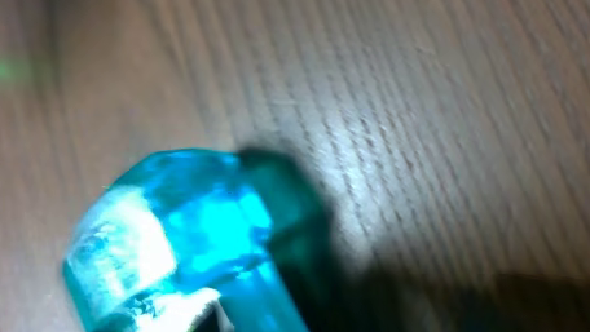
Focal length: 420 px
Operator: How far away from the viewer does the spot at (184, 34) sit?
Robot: 15.0 cm
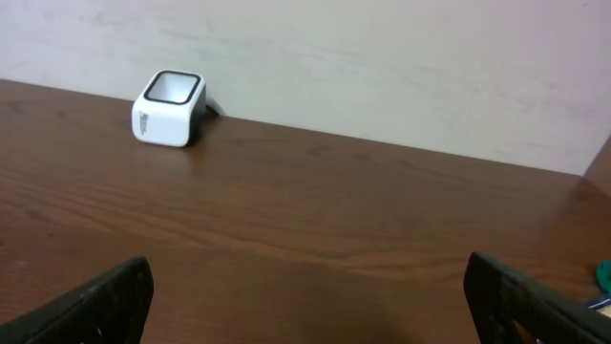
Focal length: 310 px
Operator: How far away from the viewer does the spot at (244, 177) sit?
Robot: 44.8 cm
